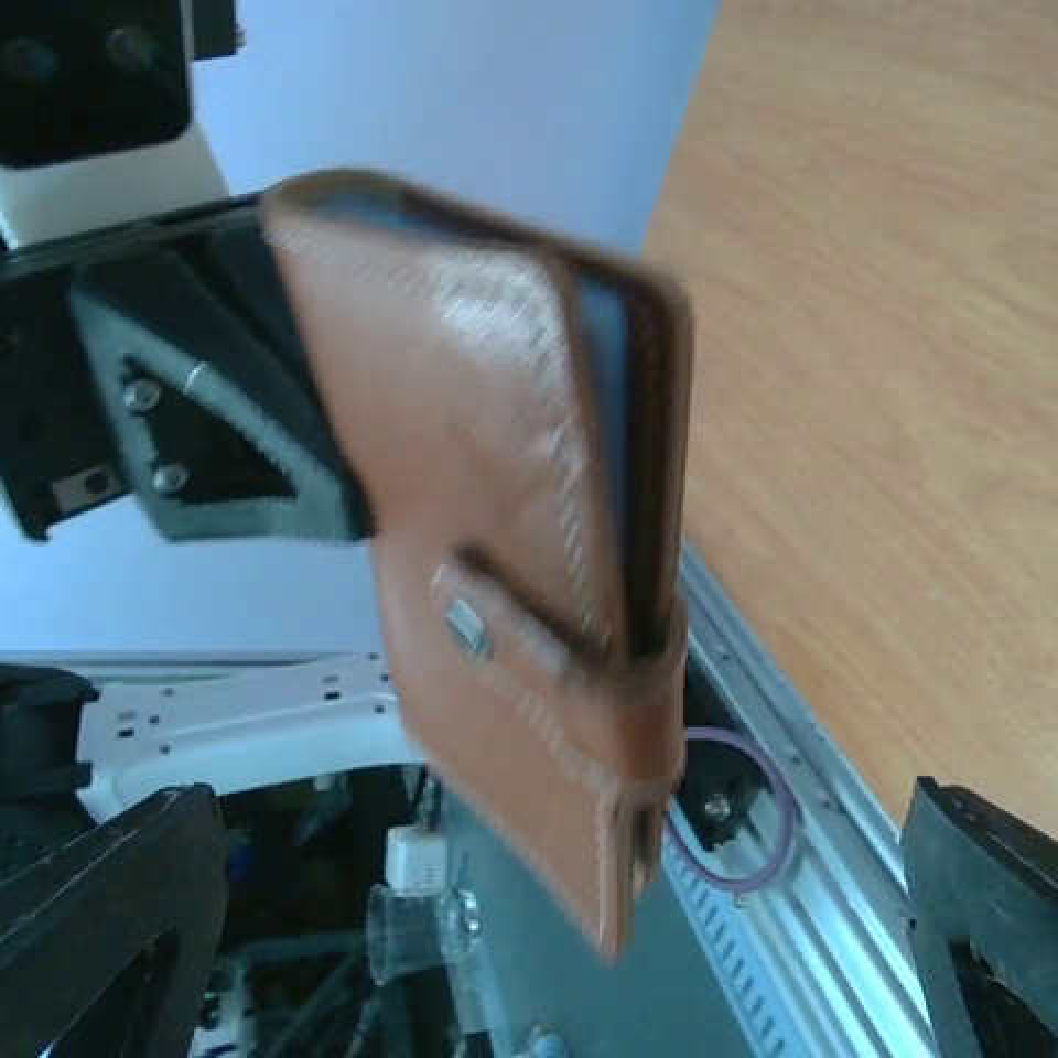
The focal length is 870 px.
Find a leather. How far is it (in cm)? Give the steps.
Location: (532, 618)
Edges: (456, 201), (649, 878)
Size in the image = √((649 − 456)² + (878 − 201)²) = 704 px
Real size ≈ 9.5 cm
Depth = focal length × real size / size in the image = 870 × 9.5 / 704 = 11.7 cm
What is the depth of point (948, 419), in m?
0.373
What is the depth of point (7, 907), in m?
0.066
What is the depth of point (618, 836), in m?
0.115
